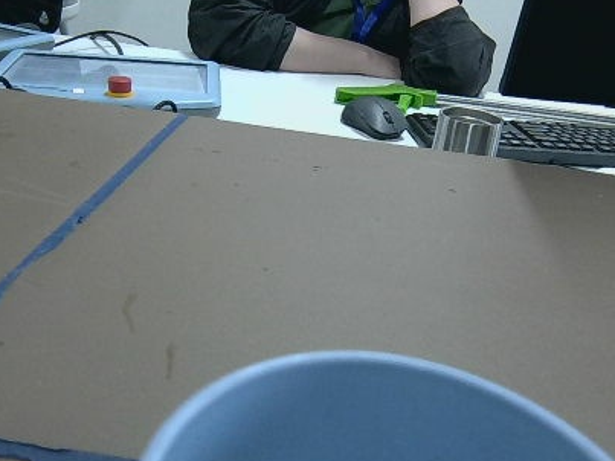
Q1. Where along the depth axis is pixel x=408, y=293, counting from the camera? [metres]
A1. 0.372 m, roughly.

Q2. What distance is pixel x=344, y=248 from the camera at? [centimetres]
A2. About 41.3 cm from the camera.

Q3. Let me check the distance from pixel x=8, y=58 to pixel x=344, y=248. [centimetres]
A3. Just about 75.9 cm.

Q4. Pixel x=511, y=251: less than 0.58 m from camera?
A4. Yes.

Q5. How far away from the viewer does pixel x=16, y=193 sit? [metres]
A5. About 0.436 m from the camera.

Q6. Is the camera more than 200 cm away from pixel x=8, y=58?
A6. No.

